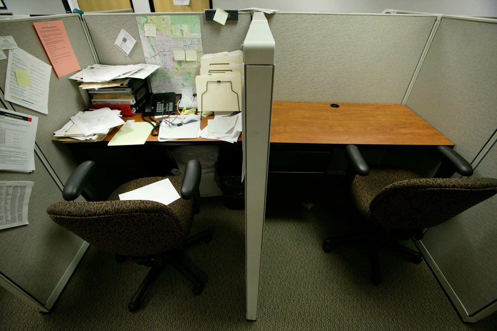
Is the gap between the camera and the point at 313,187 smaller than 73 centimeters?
No
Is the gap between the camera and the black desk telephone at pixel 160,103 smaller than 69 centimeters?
No
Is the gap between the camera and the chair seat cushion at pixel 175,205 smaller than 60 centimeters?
No
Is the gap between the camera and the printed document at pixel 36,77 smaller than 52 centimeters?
No
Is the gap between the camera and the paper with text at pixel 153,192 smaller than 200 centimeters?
Yes
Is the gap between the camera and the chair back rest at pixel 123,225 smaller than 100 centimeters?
Yes
